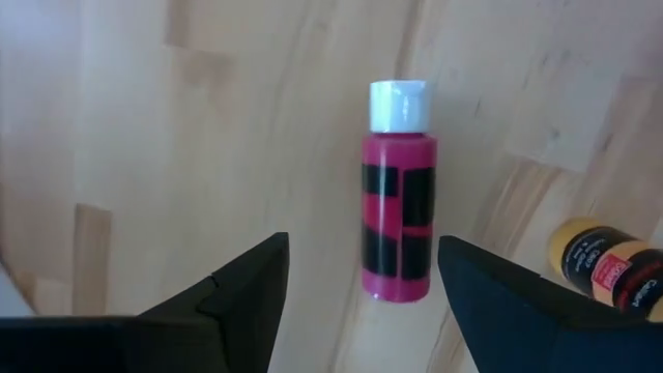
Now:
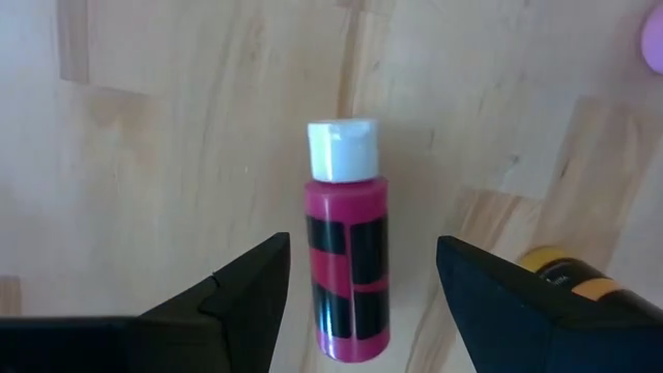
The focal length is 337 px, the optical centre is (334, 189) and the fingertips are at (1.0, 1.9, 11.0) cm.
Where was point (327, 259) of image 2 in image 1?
[379, 202]
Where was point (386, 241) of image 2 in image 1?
[433, 192]
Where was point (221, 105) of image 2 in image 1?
[293, 68]
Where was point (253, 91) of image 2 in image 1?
[322, 57]
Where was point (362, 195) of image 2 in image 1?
[415, 144]
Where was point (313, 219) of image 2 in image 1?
[369, 165]
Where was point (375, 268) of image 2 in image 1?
[421, 215]
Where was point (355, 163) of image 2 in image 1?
[411, 116]
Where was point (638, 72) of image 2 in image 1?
out of view
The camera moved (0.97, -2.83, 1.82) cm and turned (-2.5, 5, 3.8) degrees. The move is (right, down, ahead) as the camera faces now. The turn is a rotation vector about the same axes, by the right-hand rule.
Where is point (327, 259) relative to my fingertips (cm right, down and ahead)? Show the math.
Same point in image 1: (379, 202)
Lens distortion: small
Without the rotation = (379, 202) rotated by (2.5, -5, -3.8) degrees = (350, 185)
Shift in y = 185 - 259 = -74 px
Pixels from centre = 185 - 189 = -4 px
Depth = (focal length * move down - pixels from centre * move ahead) / shift = (337 * (-2.83) - (-4) * 1.82) / (-74) = (-953.71 - (-7.28)) / (-74) = -946.43 / (-74) = 12.8 cm
Right of the camera = (x - centre x) * depth / focal length = (327 - 334) * 12.8 / 337 = -0.3 cm
Down from the camera = (y - centre y) * depth / focal length = (259 - 189) * 12.8 / 337 = 2.7 cm
Offset = (right, down, depth) - fingertips = (-0.3, 2.7, 12.8) - (1.0, 1.9, 11.0) = (-1.3, 0.8, 1.8) cm
Between the fingers? maybe
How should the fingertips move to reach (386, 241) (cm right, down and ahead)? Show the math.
Same point in image 1: (433, 192)
Lens distortion: small
Without the rotation = (433, 192) rotated by (2.5, -5, -3.8) degrees = (401, 172)
Shift in y = 172 - 241 = -69 px
Pixels from centre = 172 - 189 = -17 px
Depth = (focal length * move down - pixels from centre * move ahead) / shift = (337 * (-2.83) - (-17) * 1.82) / (-69) = (-953.71 - (-30.94)) / (-69) = -922.77 / (-69) = 13.4 cm
Right of the camera = (x - centre x) * depth / focal length = (386 - 334) * 13.4 / 337 = 2.1 cm
Down from the camera = (y - centre y) * depth / focal length = (241 - 189) * 13.4 / 337 = 2.1 cm
Offset = (right, down, depth) - fingertips = (2.1, 2.1, 13.4) - (1.0, 1.9, 11.0) = (1.1, 0.2, 2.4) cm
Between the fingers? no
